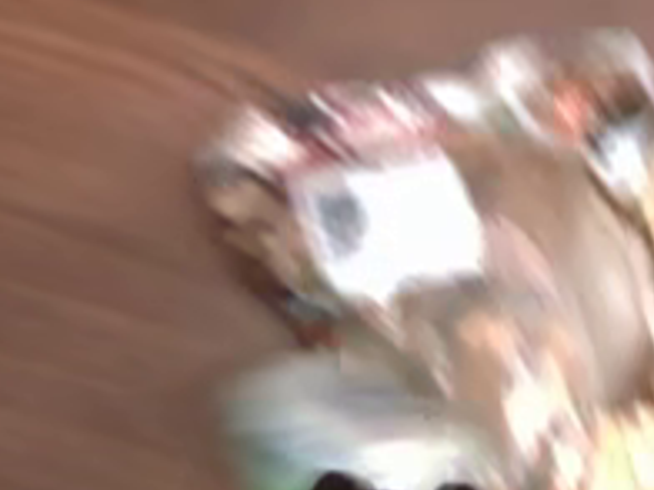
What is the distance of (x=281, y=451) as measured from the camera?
1.142 feet

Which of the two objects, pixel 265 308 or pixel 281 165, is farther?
pixel 265 308

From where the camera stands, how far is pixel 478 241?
33.2cm

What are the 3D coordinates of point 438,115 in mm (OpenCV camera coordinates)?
(36, -42, 345)

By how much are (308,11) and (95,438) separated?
15.8 centimetres

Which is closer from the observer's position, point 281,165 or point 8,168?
point 281,165

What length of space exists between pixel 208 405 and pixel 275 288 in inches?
1.86

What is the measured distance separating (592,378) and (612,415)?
0.013 m

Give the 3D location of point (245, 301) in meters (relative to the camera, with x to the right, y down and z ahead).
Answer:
(-0.026, 0.018, 0.364)

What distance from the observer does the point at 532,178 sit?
344 millimetres

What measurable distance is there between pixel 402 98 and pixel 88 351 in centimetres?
13.1

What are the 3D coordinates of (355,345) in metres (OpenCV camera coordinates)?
(0.009, 0.030, 0.335)

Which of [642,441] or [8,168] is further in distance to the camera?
[8,168]

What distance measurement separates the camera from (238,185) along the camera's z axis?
0.340 m

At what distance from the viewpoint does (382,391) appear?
0.335 m

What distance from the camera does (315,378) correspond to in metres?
0.350

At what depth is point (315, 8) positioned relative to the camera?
1.221ft

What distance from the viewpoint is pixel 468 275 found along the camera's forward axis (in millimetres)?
329

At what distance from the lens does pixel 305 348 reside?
1.175ft

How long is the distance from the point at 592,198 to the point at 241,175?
114 millimetres

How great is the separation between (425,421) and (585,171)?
97 mm
